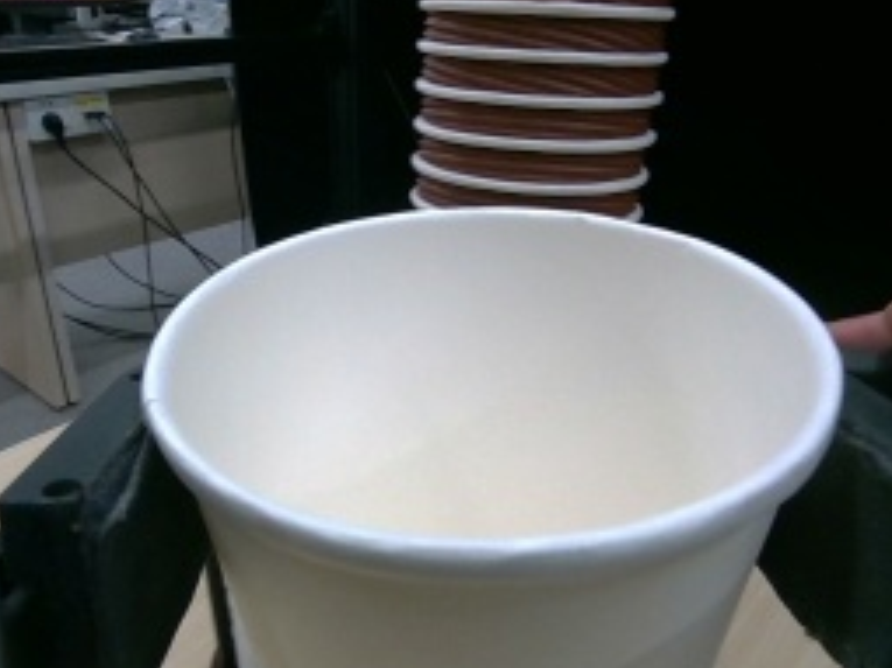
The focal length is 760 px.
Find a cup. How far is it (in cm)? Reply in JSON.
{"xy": [480, 501], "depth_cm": 12.6}
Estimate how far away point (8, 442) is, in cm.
161.1
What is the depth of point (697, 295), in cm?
9.1
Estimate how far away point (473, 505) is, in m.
0.127
